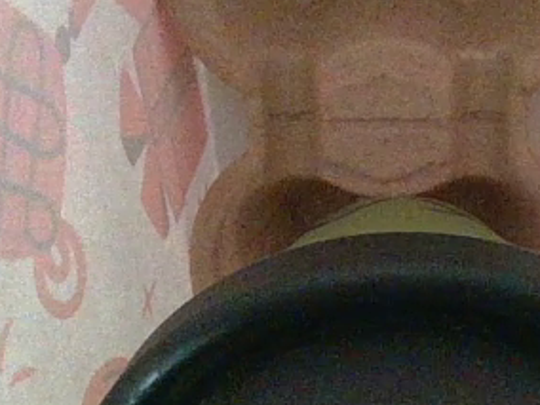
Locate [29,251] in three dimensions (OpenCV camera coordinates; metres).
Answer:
(-0.037, 0.008, 0.125)

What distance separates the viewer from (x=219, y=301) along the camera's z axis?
0.08 m

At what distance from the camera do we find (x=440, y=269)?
0.08m

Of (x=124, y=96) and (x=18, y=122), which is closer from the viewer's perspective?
(x=18, y=122)

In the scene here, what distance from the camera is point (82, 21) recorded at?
0.484 ft

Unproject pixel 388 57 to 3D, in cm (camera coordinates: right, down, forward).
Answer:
(2.8, -3.4, 17.9)

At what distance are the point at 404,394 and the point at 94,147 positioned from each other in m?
0.10

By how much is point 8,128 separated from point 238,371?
6.1 cm

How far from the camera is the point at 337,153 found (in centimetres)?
18.6

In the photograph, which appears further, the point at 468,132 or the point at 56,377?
the point at 468,132

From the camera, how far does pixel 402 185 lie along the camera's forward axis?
18.4 cm

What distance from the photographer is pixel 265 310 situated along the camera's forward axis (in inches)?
3.10

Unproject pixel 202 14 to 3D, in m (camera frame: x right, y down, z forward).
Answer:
(-0.015, -0.043, 0.184)

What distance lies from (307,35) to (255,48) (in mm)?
13

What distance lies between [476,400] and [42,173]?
87 mm

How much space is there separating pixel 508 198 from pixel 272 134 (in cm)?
6.1

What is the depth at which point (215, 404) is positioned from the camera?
0.08 meters

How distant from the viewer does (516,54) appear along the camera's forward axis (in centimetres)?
17.5

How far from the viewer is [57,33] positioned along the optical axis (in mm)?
137
